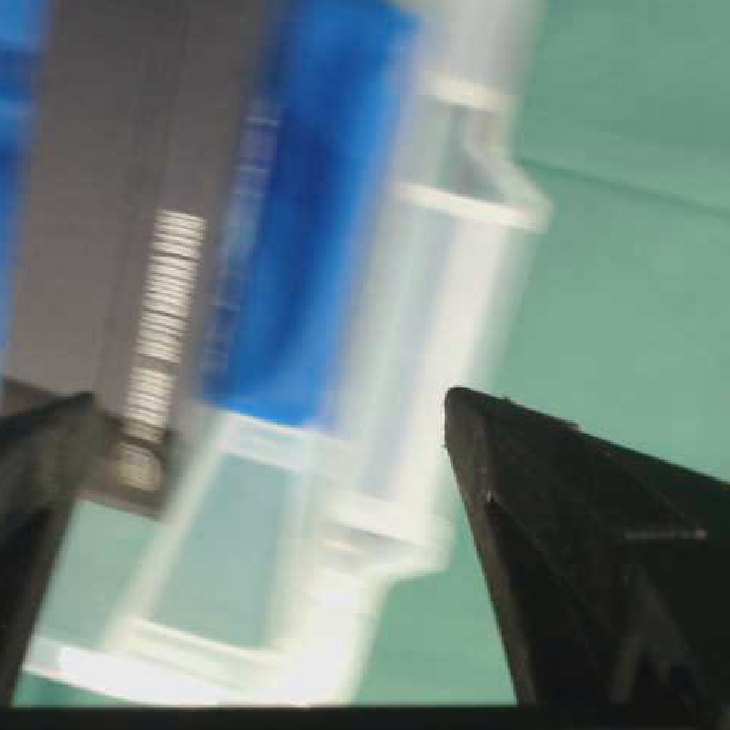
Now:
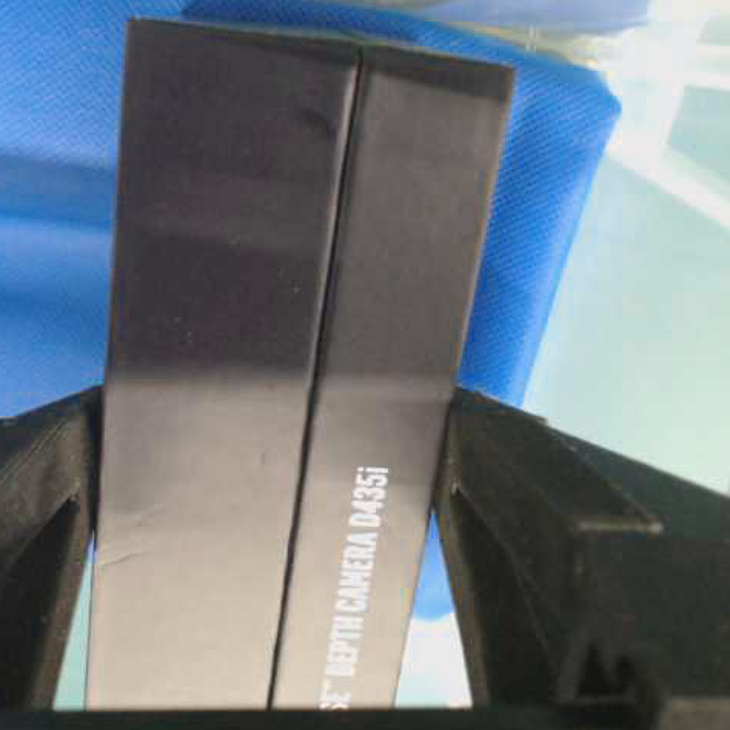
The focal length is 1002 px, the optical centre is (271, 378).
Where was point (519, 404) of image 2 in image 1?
[352, 251]
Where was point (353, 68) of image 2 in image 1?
out of view
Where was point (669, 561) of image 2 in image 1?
on the gripper
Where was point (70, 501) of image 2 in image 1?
on the gripper
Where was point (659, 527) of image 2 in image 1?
on the gripper
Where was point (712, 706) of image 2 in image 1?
on the gripper
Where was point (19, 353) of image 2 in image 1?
[0, 196]
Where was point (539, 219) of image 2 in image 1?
[361, 110]
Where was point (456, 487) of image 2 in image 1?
on the gripper
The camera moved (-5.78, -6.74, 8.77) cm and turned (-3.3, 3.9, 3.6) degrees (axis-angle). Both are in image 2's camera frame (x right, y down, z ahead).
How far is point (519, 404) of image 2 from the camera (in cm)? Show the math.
In image 1: (352, 251)
Lens distortion: small
Corrected for the turn = (352, 251) rotated by (3.3, -3.9, -3.6) degrees = (274, 190)
Shift in x = 274 - 519 = -245 px
Pixels from centre = 274 - 271 = 3 px
Depth = (focal length * move right - pixels from centre * move ahead) / shift = (1002 * (-5.78) - 3 * 8.77) / (-245) = (-5791.56 - 26.31) / (-245) = -5817.87 / (-245) = 23.7 cm
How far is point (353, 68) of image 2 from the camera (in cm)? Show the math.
In image 1: out of view, so can't triangulate
Depth ≈ 12.0 cm
